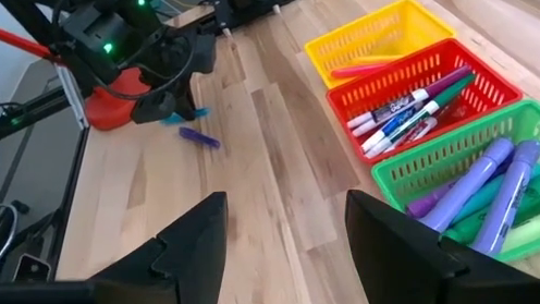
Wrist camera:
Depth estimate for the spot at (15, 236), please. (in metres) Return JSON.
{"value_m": 1.725}
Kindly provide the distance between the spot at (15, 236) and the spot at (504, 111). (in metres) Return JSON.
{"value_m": 2.106}
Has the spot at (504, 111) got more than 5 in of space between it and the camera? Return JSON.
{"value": true}
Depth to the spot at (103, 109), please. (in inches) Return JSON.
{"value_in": 24.7}
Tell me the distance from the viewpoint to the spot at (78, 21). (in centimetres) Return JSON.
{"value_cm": 36.4}
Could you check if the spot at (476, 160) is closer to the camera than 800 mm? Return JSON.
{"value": true}
